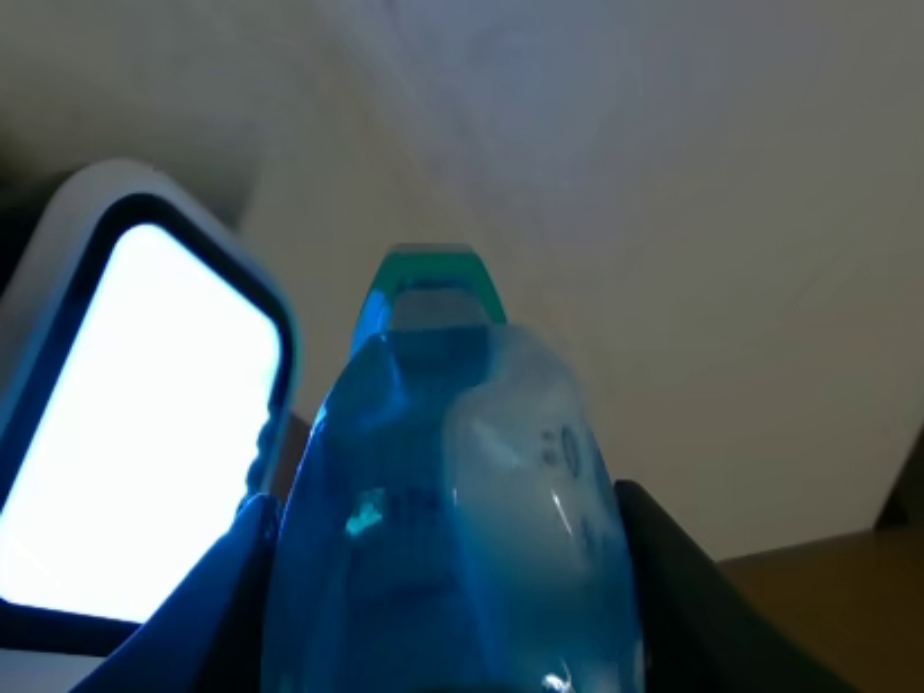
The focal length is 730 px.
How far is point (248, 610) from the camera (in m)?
0.067
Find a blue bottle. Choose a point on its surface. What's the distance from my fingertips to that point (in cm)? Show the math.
Where the fingertips would meet: at (432, 552), depth: about 9.5 cm
Blue bottle: at (453, 588), depth: about 7.0 cm
Ahead = object depth - fingertip depth = 7.0 - 9.5 = -2.5 cm
Right of the fingertips: about 0.2 cm
Down from the fingertips: about -0.6 cm
Total distance = sqrt(ahead^2 + right^2 + down^2) = sqrt((-2.5)^2 + 0.2^2 + (-0.6)^2) = 2.6 cm
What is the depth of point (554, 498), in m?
0.074
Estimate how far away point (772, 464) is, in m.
0.535
